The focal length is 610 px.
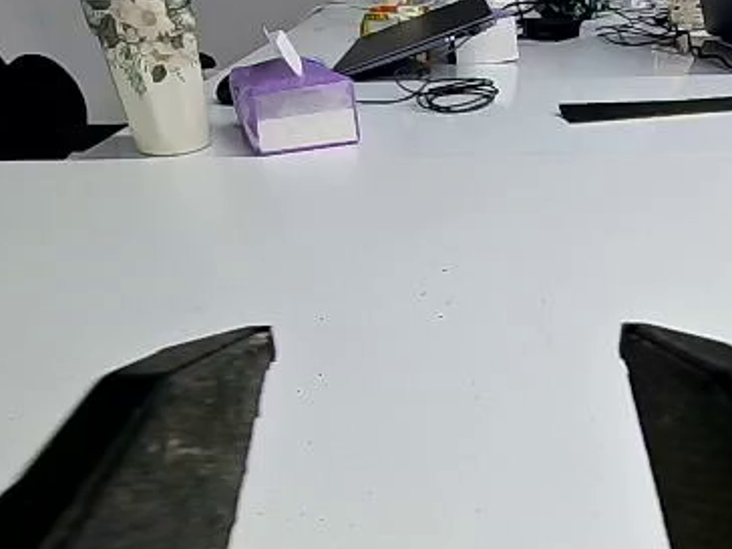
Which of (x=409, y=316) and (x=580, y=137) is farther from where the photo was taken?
(x=580, y=137)

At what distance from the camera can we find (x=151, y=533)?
0.066 meters

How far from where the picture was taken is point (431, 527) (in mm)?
205

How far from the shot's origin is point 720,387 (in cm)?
6.5

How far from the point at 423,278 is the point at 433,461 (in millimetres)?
151

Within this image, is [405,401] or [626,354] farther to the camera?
[405,401]

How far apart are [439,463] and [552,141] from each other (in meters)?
0.424

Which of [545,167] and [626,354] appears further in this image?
[545,167]

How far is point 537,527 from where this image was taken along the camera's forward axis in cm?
20.1

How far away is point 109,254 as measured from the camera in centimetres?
42.6

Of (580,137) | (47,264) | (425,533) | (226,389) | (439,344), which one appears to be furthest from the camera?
(580,137)

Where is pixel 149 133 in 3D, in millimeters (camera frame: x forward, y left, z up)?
(552, 184, 120)

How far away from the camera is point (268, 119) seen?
1.839 feet

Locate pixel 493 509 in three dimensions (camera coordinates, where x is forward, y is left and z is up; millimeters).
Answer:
(209, -45, -84)

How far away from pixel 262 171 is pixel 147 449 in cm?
49.7

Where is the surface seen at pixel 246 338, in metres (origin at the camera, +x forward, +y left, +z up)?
(0.094, 0.018, -0.010)

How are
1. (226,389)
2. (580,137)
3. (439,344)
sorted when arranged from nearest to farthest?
1. (226,389)
2. (439,344)
3. (580,137)

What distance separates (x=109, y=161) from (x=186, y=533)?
58.1cm

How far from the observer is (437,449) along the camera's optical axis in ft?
0.780

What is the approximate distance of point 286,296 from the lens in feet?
1.173

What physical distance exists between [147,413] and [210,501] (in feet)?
0.058

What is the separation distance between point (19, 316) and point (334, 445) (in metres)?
0.218

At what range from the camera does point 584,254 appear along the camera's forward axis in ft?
1.233
